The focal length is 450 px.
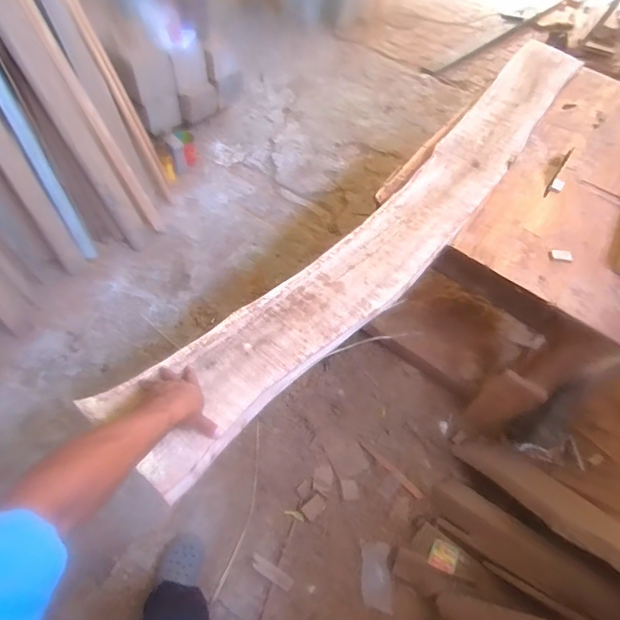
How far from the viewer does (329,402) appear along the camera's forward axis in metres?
1.615

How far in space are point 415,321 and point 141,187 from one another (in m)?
1.356

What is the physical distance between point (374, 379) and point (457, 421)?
0.315 m

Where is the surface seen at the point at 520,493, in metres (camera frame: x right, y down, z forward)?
(0.616, 0.537, 1.316)

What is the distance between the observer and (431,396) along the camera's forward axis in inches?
63.52

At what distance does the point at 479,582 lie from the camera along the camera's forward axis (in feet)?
4.233

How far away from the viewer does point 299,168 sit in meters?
2.365

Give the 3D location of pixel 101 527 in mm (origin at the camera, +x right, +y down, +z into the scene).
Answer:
(-615, 642, 1331)

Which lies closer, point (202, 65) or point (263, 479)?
point (263, 479)

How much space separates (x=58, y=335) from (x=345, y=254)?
48.83 inches

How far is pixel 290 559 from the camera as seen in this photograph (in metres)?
1.348

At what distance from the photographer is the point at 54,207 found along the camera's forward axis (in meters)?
2.001

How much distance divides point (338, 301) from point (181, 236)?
129.3 centimetres

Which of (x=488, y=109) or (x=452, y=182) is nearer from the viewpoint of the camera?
(x=452, y=182)

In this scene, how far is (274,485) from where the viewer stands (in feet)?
4.764

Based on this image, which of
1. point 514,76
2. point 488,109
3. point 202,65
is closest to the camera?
point 488,109

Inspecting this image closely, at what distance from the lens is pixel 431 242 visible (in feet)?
3.424

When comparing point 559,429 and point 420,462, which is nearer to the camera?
point 559,429

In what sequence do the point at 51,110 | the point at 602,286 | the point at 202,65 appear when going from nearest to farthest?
the point at 602,286 → the point at 51,110 → the point at 202,65

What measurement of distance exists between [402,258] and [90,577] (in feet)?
4.067

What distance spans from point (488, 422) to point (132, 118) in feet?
6.535

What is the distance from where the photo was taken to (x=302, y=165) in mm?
2389

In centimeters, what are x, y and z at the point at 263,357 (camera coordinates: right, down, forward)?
(-8.5, 8.6, 81.7)
